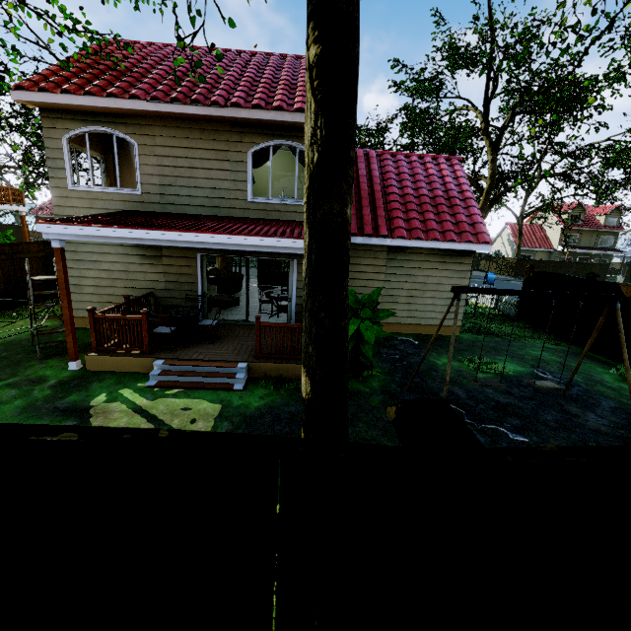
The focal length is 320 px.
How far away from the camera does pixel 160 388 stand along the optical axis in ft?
21.2

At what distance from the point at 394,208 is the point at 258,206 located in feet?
15.2

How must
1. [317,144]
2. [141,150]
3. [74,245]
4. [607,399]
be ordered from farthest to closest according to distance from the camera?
[74,245] > [141,150] > [607,399] > [317,144]

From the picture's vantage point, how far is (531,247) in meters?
42.6

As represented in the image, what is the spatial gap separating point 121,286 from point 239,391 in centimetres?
583

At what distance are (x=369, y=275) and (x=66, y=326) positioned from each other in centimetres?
847

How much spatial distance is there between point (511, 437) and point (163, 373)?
6.88 m

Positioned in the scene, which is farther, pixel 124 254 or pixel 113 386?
pixel 124 254

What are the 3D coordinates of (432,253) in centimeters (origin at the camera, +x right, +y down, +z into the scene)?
(399, -210, 1077)

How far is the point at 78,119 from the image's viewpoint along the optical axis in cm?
848

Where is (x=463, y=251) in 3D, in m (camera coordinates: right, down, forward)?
(5.07, -2.17, 10.78)

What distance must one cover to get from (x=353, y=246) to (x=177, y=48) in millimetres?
9444

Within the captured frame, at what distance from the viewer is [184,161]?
28.9 ft

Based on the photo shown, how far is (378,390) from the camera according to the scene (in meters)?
6.96

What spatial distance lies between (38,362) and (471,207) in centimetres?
1338

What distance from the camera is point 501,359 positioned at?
931cm

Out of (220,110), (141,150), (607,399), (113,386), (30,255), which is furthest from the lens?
(30,255)

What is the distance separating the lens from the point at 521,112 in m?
13.6

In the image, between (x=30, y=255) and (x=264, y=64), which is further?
(x=30, y=255)

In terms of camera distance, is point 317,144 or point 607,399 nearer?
point 317,144

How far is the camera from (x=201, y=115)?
27.1 feet

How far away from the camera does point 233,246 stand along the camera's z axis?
6.43m

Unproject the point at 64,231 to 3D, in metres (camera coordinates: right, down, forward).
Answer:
(-4.89, -1.64, 6.15)
